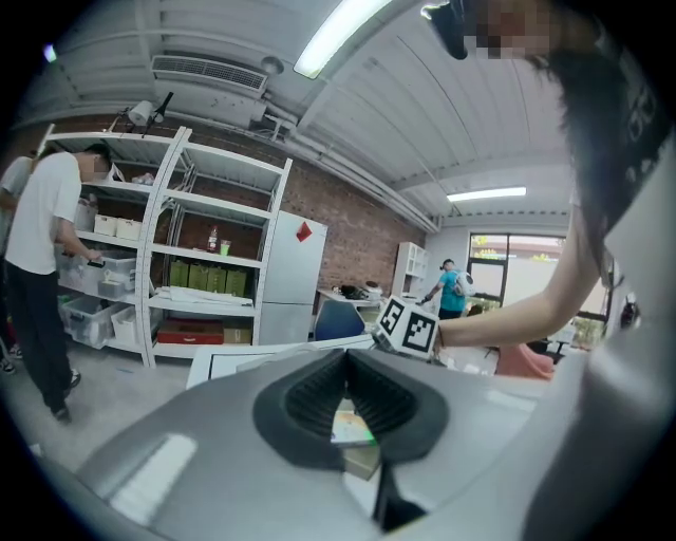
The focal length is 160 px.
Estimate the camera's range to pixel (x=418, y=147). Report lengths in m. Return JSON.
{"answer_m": 1.73}
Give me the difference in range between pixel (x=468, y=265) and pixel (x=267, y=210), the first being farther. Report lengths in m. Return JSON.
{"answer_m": 1.57}
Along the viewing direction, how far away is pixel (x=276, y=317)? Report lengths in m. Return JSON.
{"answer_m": 1.44}
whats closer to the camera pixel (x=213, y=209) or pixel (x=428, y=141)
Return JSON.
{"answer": "pixel (x=213, y=209)"}
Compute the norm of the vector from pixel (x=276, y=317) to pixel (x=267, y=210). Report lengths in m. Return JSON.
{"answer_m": 1.27}
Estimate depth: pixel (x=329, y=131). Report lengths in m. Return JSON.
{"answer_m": 1.76}
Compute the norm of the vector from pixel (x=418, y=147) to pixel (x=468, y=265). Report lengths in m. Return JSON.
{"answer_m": 3.10}
